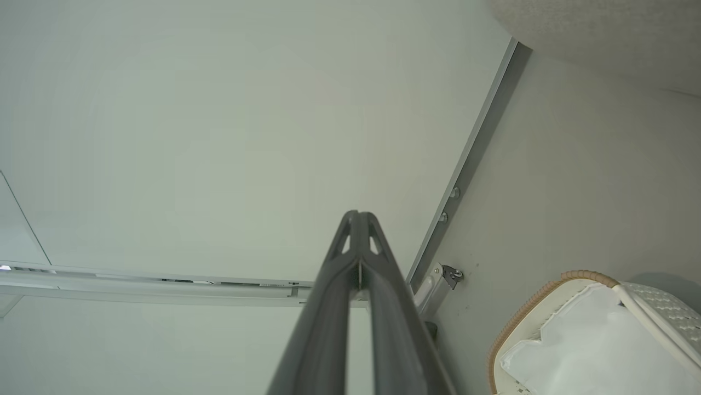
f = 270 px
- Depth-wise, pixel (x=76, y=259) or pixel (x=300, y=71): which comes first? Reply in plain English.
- Pixel (x=76, y=259) and pixel (x=300, y=71) differ in depth, and the closer of them is pixel (x=300, y=71).
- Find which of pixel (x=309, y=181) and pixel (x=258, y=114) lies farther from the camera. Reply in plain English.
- For pixel (x=309, y=181) versus pixel (x=258, y=114), the deeper object is pixel (x=309, y=181).
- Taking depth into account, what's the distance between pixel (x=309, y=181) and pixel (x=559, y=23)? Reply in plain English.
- The 3D distance between pixel (x=309, y=181) and pixel (x=559, y=23) comes to 23.6 inches.
